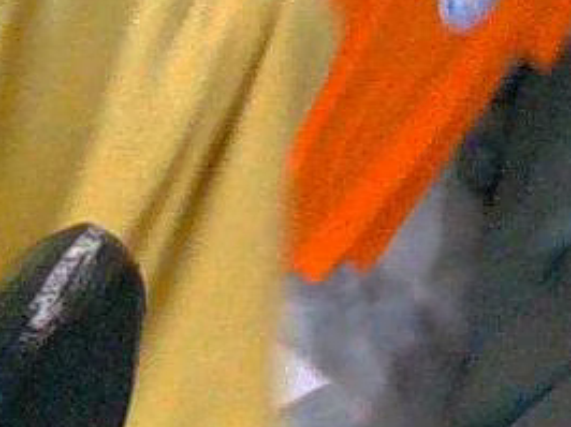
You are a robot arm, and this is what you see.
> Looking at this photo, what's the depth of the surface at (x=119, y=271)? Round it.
about 9 centimeters
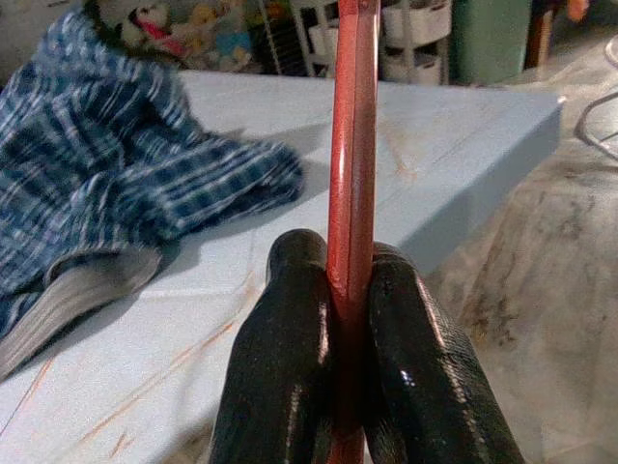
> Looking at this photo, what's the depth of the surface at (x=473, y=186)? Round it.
about 29 centimeters
